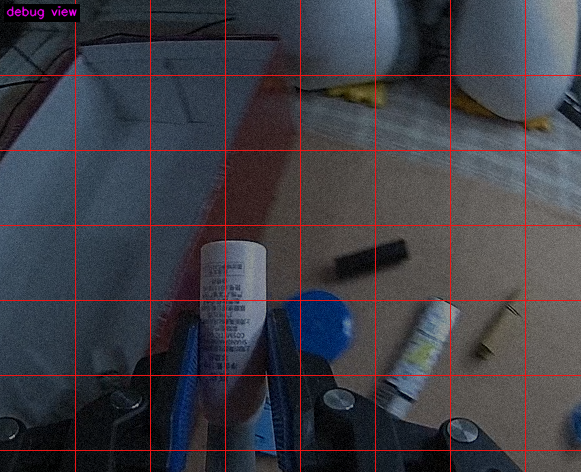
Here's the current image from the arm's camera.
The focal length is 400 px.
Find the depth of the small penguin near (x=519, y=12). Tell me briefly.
Close to 24.5 centimeters.

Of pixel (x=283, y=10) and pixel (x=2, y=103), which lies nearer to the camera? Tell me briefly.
Pixel (x=283, y=10) is closer.

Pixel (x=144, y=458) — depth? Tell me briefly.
Around 6.5 centimeters.

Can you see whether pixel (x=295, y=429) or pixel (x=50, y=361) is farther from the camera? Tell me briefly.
Pixel (x=50, y=361) is more distant.

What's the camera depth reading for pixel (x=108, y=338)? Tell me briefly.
It's about 27.1 centimeters away.

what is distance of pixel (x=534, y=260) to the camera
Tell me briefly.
Around 27.3 centimeters.

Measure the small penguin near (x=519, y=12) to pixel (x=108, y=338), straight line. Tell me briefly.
That's roughly 40.2 centimeters.

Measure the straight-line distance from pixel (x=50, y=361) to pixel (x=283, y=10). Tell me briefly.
About 34.2 centimeters, straight-line.

